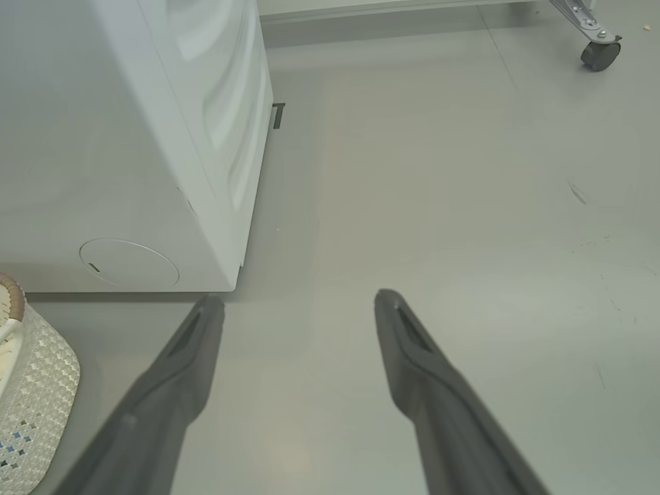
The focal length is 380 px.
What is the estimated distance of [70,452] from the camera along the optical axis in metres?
0.365

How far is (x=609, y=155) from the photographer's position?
0.572 m

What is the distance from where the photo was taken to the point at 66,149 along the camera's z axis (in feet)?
0.895

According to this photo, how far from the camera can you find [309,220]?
53.7 centimetres

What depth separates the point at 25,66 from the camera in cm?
21.9

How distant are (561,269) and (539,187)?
134mm

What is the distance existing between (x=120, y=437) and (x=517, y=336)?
42.9cm

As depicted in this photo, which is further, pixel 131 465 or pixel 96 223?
pixel 96 223

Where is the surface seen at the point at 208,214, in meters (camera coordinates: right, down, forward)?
(-0.115, -0.031, 0.360)

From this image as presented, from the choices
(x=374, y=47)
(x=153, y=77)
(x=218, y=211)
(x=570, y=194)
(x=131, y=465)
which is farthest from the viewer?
(x=374, y=47)

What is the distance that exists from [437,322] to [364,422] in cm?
13.4

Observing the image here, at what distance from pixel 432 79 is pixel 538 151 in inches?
9.56

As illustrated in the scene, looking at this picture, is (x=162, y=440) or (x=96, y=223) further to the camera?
(x=96, y=223)

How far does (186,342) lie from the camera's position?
8.8 cm

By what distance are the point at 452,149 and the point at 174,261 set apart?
0.437 m

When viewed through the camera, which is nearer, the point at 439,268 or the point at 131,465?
the point at 131,465

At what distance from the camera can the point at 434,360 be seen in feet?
0.298

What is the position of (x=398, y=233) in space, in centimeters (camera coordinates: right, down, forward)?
(8.9, -1.7, 51.2)

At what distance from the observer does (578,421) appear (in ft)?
1.199

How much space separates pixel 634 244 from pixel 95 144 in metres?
0.576

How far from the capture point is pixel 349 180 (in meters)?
0.578

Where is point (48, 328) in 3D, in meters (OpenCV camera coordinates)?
(-0.281, 0.081, 0.361)

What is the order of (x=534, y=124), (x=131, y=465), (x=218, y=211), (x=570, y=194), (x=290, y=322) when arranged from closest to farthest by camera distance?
(x=131, y=465) → (x=218, y=211) → (x=290, y=322) → (x=570, y=194) → (x=534, y=124)
